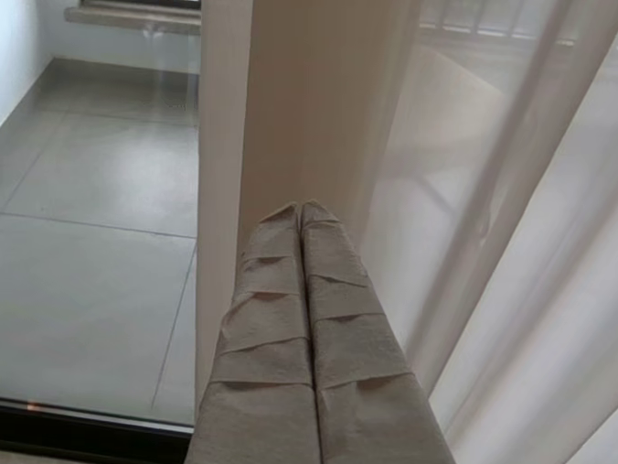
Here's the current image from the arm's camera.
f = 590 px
[request] Please tell me the depth of the spot at column 119, row 445 as seen from the camera. A rough figure will do.
[reply] 1.09 m
[request] How far is the spot at column 92, row 48 from where the picture was taken? A rough figure will do.
[reply] 2.04 m
[request] Depth reading at the spot at column 154, row 10? A rough figure will do.
[reply] 1.99 m
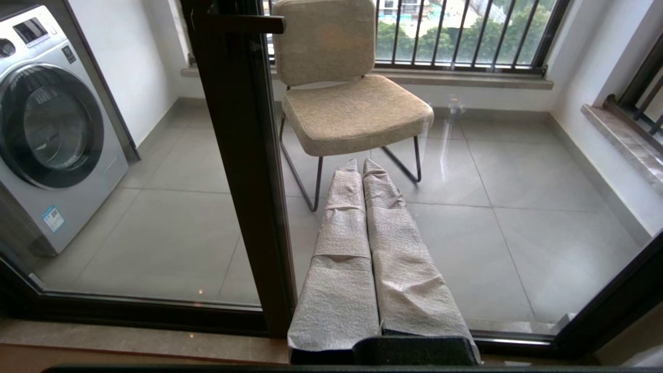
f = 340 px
[request] Please tell me the depth of the chair at column 352, row 104 as seen from the camera. A rough figure will do.
[reply] 1.47 m
[request] How far is the spot at column 178, row 317 from where the picture was taken? A rough figure will do.
[reply] 1.11 m
[request] Depth reading at the spot at column 486, row 343? A rough figure will do.
[reply] 1.08 m
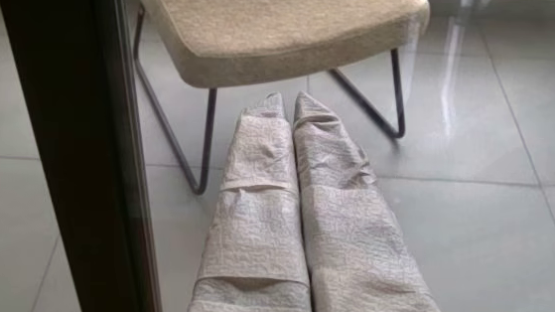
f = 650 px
[request] Please tell me the depth of the spot at column 21, row 231 as seen from the camera. A rough figure will do.
[reply] 1.42 m
[request] How far is the balcony door at column 64, row 135 from where the picture was taken? A rough figure will do.
[reply] 0.60 m
[request] Depth reading at the spot at column 355, row 54? A rough figure will do.
[reply] 1.37 m
